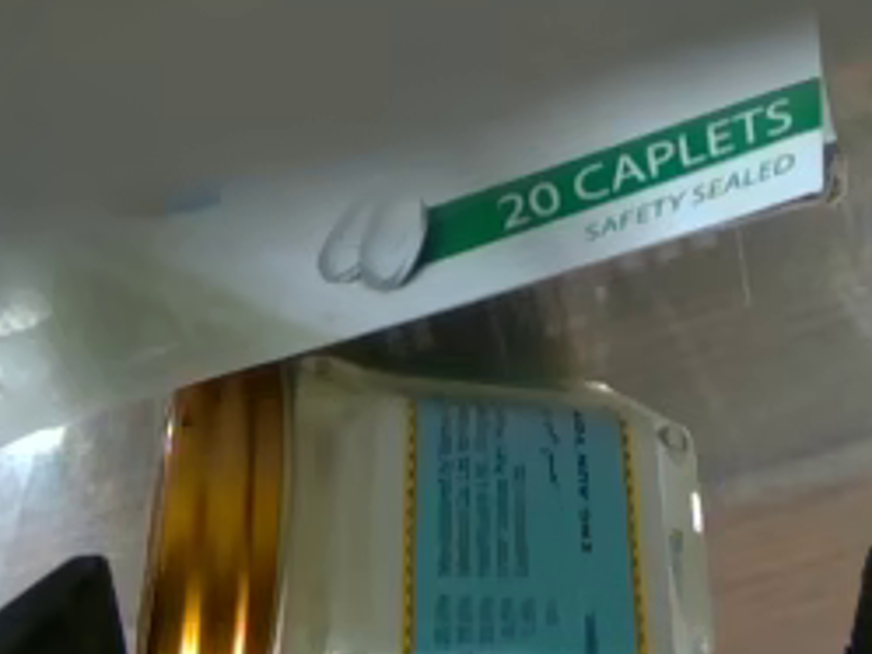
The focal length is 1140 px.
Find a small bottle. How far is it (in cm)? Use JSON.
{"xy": [425, 613], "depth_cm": 9.8}
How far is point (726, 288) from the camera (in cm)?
13.3
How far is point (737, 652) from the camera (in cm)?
17.1
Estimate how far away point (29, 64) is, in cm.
7.4
